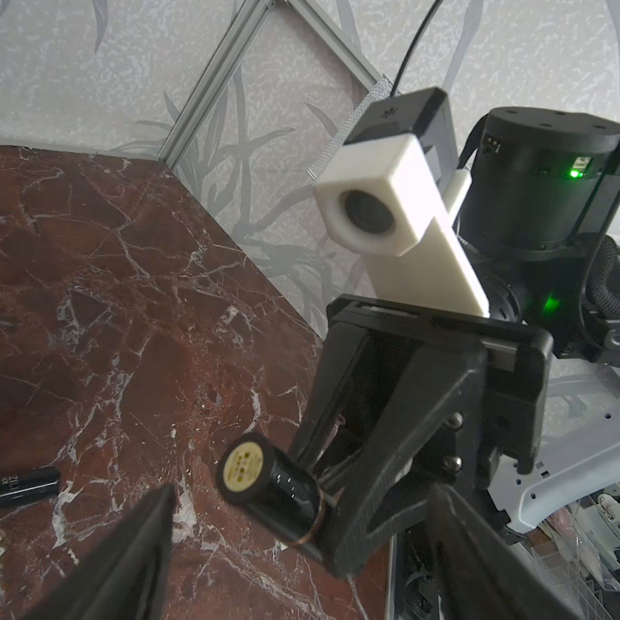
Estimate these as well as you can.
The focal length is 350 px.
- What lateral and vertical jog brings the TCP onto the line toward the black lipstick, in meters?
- left: 0.008 metres, up: 0.010 metres
